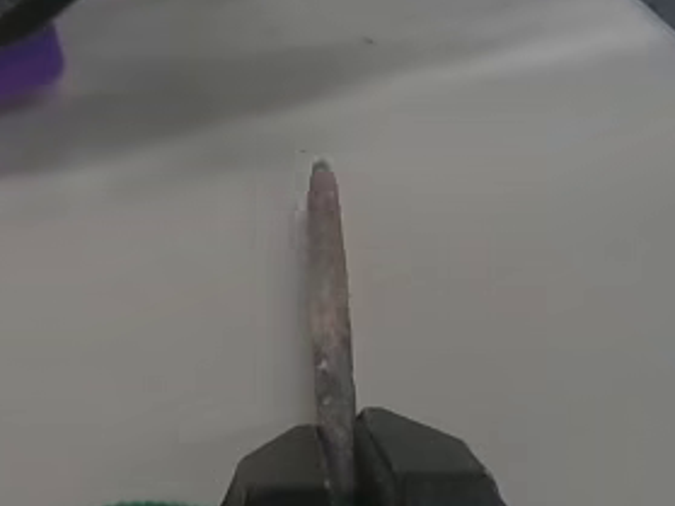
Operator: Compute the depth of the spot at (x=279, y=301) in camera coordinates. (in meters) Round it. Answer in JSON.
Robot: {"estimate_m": 0.12}
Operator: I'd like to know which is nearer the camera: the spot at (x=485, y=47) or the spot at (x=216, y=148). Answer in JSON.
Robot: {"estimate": "spot at (x=216, y=148)"}
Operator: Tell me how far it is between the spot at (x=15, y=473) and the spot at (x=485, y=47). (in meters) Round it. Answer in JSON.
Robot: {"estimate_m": 0.11}
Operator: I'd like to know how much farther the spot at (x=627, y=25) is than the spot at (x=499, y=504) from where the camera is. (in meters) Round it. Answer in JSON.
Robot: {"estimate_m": 0.10}
